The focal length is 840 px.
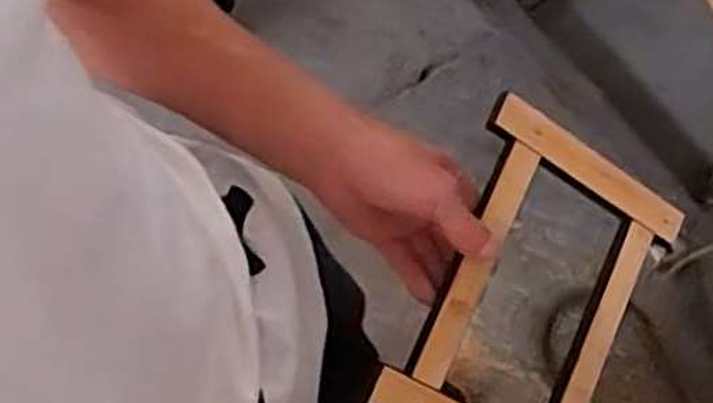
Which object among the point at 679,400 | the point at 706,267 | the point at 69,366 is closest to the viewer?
the point at 69,366

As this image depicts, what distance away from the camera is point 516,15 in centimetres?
168.0

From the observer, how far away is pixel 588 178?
2.023 ft

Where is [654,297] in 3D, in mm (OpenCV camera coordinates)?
(557, 179, 1539)

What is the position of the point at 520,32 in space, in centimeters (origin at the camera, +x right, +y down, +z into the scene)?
(33.0, -33.9, 169.8)

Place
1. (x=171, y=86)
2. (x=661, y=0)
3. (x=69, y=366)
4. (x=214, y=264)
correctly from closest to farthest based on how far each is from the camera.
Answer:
1. (x=69, y=366)
2. (x=214, y=264)
3. (x=171, y=86)
4. (x=661, y=0)

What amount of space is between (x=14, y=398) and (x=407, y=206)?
1.048 feet

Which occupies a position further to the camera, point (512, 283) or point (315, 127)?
point (512, 283)

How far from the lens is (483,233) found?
1.838ft

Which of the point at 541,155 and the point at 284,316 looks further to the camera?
the point at 541,155

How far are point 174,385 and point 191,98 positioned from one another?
0.198m

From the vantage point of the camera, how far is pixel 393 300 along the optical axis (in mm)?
1520

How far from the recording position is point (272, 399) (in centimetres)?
50.4

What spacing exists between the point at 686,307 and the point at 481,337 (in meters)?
0.422

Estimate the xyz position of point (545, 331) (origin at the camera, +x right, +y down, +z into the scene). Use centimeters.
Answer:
(34.8, 24.0, 152.3)

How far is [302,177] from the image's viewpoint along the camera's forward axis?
0.543m

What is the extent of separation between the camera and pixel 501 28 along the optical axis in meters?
1.715

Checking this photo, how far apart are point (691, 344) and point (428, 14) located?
85.7 cm

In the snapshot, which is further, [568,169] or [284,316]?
[568,169]

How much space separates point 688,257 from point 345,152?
109.5 cm

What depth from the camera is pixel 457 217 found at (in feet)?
1.801

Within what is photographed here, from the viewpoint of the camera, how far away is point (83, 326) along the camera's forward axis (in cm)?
30.1

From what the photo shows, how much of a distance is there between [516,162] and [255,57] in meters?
0.201
